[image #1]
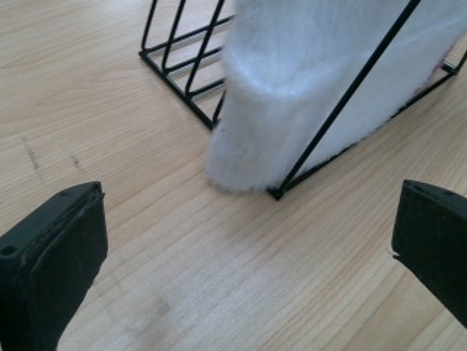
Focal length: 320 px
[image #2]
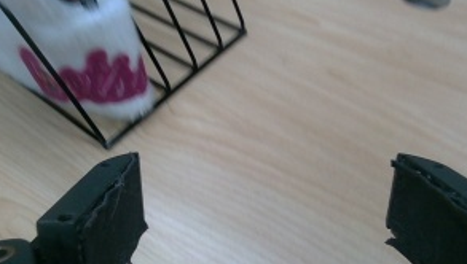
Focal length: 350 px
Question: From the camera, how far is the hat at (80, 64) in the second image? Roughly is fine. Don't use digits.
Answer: Twenty-one centimetres

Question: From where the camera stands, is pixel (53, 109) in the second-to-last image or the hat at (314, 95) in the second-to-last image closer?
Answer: The hat at (314, 95) in the second-to-last image

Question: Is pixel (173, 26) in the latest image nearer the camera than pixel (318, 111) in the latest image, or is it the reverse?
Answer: Pixel (318, 111) in the latest image

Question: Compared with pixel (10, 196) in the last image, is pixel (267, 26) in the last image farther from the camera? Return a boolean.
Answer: True

